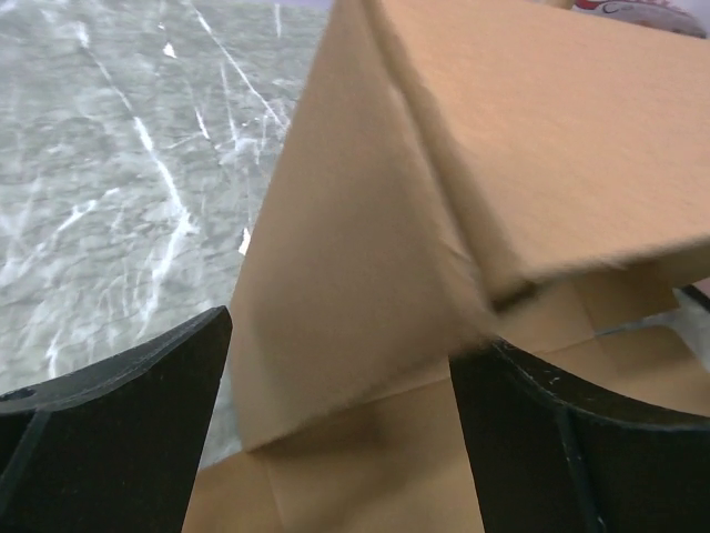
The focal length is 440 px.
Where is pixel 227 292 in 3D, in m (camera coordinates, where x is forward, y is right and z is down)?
(0.241, -0.070, 0.013)

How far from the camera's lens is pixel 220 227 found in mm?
264

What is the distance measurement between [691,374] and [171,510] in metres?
0.359

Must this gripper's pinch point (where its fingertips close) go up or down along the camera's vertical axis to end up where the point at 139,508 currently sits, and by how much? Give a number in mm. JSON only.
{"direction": "down", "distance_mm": 32}

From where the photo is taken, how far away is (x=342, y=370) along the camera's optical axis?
0.096m

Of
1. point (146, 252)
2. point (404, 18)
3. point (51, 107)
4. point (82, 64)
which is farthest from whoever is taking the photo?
point (82, 64)

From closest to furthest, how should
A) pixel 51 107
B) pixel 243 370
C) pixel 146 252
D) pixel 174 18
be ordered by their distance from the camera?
pixel 243 370, pixel 146 252, pixel 51 107, pixel 174 18

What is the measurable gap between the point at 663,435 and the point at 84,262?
0.249 metres

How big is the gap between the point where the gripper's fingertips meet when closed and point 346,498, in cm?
10.4

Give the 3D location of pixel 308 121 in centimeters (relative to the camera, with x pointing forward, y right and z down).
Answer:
(9.6, -1.0, -3.3)

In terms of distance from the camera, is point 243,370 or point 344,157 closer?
point 344,157

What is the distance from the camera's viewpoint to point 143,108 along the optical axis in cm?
29.8

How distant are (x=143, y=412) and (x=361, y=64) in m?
0.082

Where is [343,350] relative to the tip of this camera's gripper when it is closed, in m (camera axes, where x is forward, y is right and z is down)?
(-0.056, 0.004, 0.000)

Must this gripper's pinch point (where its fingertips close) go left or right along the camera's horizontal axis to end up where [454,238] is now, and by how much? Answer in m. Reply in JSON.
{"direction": "right", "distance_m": 0.020}

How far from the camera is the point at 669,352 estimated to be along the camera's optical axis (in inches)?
12.53

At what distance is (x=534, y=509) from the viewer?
0.078 metres

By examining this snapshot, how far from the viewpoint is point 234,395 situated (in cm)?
20.7

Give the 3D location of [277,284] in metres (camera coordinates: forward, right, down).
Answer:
(0.128, -0.022, 0.005)

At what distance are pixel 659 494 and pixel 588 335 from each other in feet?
0.920

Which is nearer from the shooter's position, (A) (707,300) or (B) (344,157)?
(B) (344,157)

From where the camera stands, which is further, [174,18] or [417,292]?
[174,18]

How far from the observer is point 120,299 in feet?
0.720

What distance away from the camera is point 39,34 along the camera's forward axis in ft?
0.996

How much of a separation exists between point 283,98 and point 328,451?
10.79 inches

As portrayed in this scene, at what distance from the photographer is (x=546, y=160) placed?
64mm
